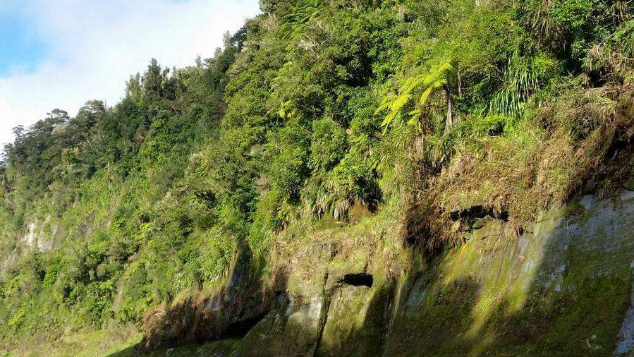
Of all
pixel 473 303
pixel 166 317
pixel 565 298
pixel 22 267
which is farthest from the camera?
pixel 22 267

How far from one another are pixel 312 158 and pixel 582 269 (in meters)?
17.7

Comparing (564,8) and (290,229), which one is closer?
(564,8)

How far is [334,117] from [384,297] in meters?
10.3

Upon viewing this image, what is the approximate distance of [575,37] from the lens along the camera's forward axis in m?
17.7

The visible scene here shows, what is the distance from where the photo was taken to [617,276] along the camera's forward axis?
44.0ft

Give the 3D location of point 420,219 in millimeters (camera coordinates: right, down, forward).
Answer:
(2863, 1133, 21150)

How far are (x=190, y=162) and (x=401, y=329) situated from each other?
3335cm

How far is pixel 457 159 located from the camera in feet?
67.2

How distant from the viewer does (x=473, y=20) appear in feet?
72.2

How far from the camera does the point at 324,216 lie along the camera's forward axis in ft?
97.9

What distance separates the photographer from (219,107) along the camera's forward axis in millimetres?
54585

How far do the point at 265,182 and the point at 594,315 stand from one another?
24000 mm

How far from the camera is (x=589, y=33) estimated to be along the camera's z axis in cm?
1757

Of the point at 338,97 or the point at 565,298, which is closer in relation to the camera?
the point at 565,298

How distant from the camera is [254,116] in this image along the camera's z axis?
3887cm

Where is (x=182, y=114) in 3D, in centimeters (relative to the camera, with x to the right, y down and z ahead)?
(-1044, -501, 6074)

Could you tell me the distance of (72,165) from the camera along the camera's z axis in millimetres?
77578

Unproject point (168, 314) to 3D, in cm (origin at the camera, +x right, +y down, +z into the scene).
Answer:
(-771, 708, 4163)

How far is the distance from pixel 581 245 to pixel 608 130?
245 cm

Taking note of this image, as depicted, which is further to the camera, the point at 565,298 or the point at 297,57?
the point at 297,57

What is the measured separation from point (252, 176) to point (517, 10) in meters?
20.0

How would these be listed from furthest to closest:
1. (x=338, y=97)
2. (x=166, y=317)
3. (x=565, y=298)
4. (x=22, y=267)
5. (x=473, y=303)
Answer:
1. (x=22, y=267)
2. (x=166, y=317)
3. (x=338, y=97)
4. (x=473, y=303)
5. (x=565, y=298)
